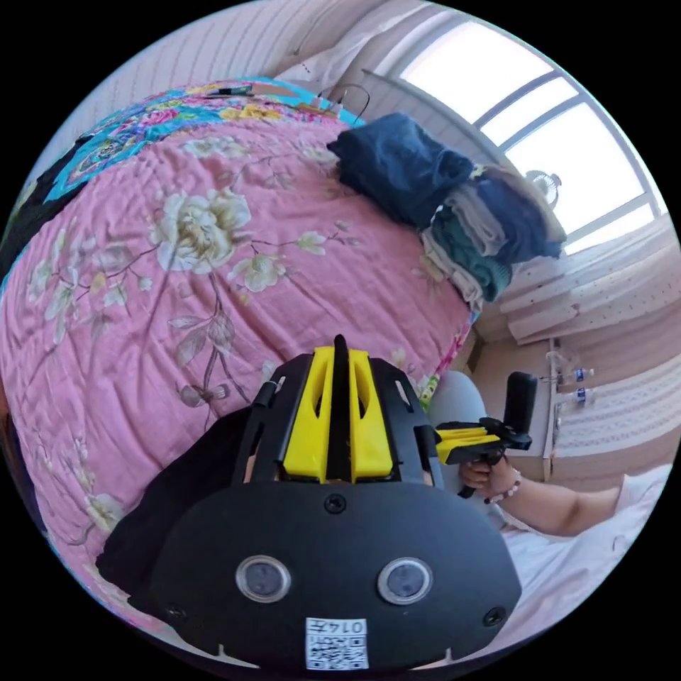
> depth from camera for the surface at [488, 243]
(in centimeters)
I'd say 47.3 centimeters.
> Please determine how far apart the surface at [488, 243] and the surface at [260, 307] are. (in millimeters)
It comes to 663 millimeters.
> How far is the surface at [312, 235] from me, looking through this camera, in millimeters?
It's roughly 384 millimeters from the lens.
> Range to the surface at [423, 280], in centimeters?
Maybe 51.2 centimeters.
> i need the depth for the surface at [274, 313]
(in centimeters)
It's 31.4 centimeters away.
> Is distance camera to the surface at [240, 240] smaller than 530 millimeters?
Yes
